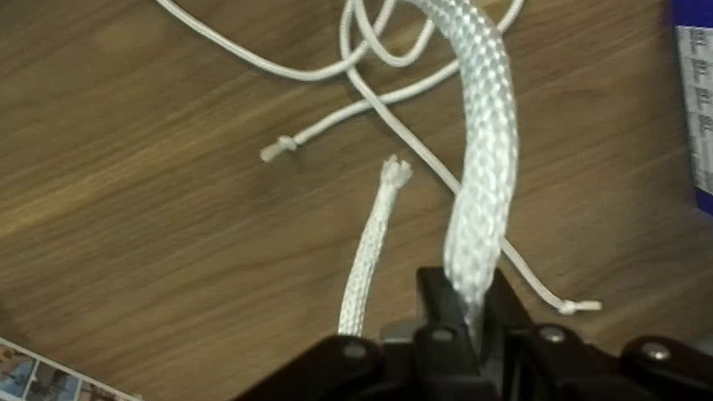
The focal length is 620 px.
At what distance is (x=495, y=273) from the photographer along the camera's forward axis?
16.0 cm

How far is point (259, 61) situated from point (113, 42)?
0.303 feet

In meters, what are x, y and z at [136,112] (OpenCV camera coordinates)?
(-0.146, -0.058, 0.411)

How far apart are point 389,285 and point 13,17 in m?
0.308

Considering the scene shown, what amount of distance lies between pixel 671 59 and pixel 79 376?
486 mm

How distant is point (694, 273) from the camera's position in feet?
1.654

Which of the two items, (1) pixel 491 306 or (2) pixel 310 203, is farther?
(2) pixel 310 203

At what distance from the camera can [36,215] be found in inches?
16.66

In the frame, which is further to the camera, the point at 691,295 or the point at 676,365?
the point at 691,295

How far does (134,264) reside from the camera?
17.33 inches

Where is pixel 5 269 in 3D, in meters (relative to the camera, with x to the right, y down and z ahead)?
(-0.247, 0.049, 0.431)

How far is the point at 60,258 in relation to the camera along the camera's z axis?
43.3 cm

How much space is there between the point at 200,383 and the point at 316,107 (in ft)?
0.756

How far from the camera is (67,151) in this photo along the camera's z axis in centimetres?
41.3

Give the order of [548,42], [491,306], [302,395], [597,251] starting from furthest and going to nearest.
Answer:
[597,251] → [548,42] → [491,306] → [302,395]

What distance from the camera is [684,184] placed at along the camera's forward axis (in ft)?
1.566

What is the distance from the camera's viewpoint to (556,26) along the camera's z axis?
43.0 centimetres

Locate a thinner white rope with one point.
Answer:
(280, 69)
